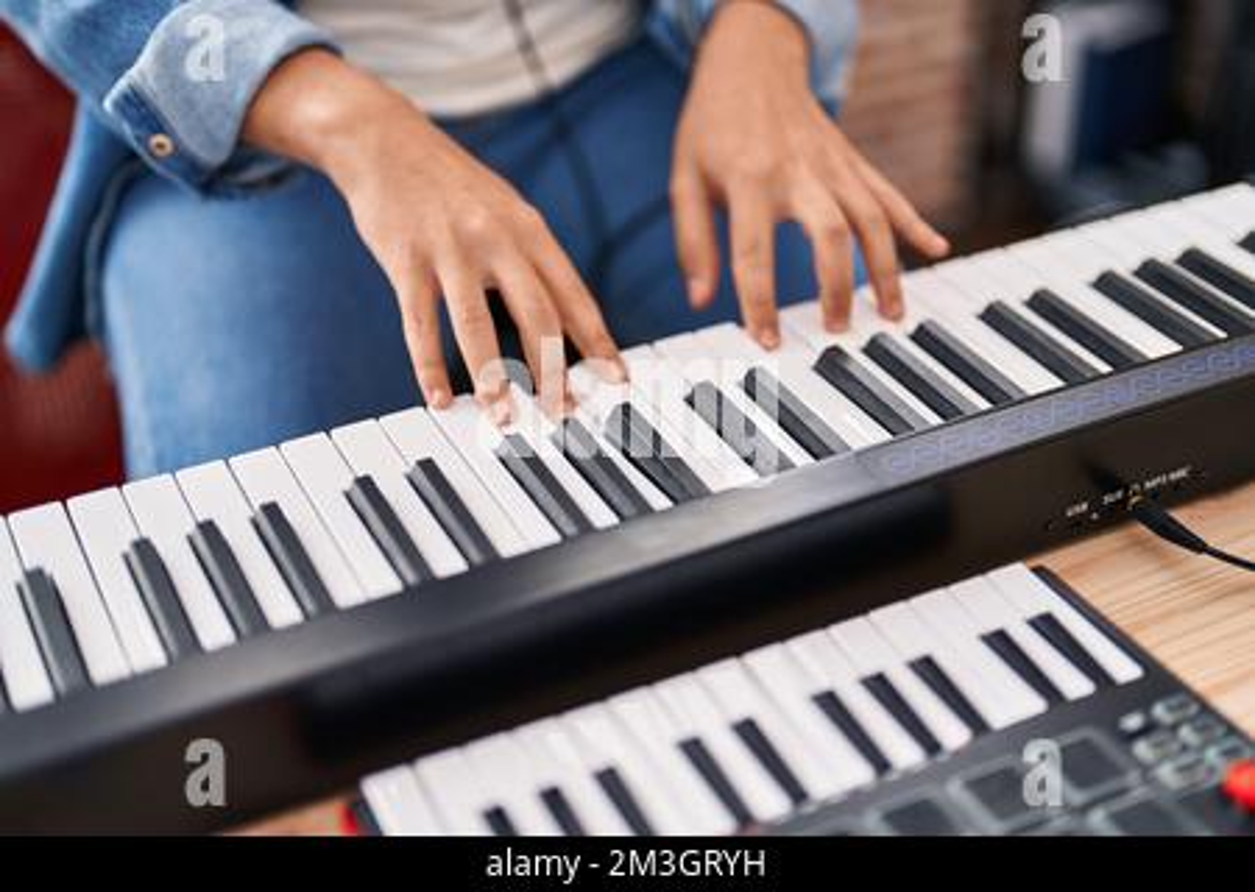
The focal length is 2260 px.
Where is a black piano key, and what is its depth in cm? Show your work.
Position in the image: (1153, 310)
Opposite edges: (1094, 280), (1211, 341)
Size in the image = √((1211 − 1094)² + (341 − 280)²) = 132 px
True size ≈ 7.5 cm
Distance = focal length × true size ÷ size in the image = 2260 × 7.5 ÷ 132 = 128.4 cm
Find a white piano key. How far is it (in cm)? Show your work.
Position in the image: (799, 380)
Opposite edges: (712, 327), (888, 439)
Size in the image = √((888 − 712)² + (439 − 327)²) = 209 px
True size ≈ 11.4 cm
Distance = focal length × true size ÷ size in the image = 2260 × 11.4 ÷ 209 = 123.3 cm
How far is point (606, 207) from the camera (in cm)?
156.5
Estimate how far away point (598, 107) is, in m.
1.613
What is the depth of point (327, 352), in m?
1.460
